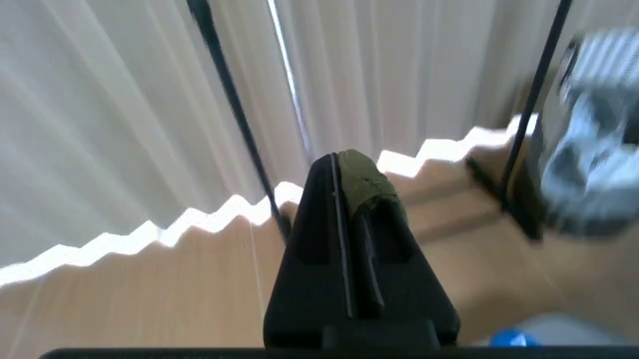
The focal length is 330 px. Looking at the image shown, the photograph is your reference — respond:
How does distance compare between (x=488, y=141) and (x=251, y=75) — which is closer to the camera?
(x=251, y=75)

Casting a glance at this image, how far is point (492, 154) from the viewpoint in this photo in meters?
1.211

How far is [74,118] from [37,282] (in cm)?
74.3

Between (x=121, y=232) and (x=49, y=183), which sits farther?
(x=121, y=232)

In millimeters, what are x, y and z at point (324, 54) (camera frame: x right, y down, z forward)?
(33, -345, 909)

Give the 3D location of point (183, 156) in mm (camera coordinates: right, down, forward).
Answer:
(-409, -71, 1037)

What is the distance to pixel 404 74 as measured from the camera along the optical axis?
0.984 metres

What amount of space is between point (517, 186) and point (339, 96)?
63.4 centimetres

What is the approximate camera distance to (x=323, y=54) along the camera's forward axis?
0.908m

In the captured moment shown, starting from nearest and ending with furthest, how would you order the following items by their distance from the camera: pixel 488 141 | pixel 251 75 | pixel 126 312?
pixel 251 75 < pixel 126 312 < pixel 488 141

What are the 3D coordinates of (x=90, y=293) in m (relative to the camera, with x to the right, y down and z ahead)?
(-0.776, 0.404, 1.140)

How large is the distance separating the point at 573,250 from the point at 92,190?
148.2 centimetres

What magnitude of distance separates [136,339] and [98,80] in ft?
2.517

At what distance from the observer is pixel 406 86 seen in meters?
1.012

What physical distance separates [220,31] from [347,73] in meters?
0.361

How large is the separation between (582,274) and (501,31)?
72.5 cm

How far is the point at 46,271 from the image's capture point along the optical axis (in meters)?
1.235

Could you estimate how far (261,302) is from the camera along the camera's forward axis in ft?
3.309

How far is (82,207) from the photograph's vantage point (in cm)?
110.2

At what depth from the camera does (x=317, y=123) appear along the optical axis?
1048 millimetres

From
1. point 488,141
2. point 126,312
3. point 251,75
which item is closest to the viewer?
point 251,75

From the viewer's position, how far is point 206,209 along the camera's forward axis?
4.023 feet

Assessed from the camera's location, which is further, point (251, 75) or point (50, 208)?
point (50, 208)
